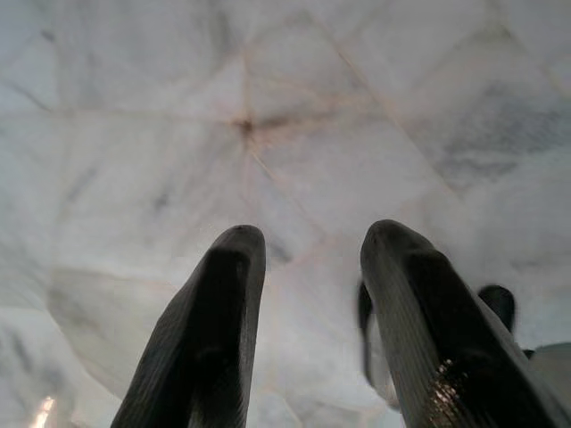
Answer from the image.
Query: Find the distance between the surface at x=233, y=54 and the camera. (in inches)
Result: About 28.1 inches from the camera.
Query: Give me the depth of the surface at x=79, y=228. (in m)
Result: Approximately 0.801 meters.
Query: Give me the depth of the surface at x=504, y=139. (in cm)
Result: Approximately 63.5 centimeters.
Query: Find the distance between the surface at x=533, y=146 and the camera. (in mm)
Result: Looks like 629 millimeters.
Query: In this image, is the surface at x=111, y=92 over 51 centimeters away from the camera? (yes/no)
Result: yes
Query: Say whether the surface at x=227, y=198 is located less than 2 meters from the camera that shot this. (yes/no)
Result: yes
